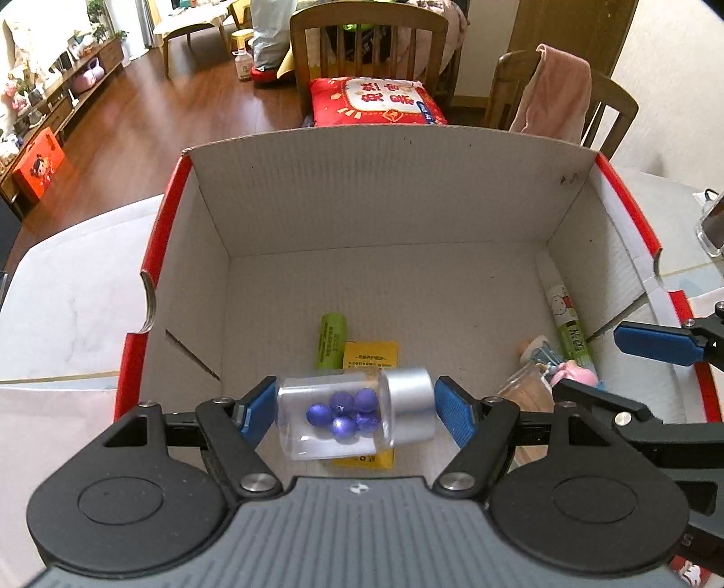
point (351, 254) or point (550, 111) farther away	point (550, 111)
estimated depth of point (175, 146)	154.7 cm
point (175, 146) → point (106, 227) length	167.3 cm
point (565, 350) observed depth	21.1 cm
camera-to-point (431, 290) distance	23.9 cm
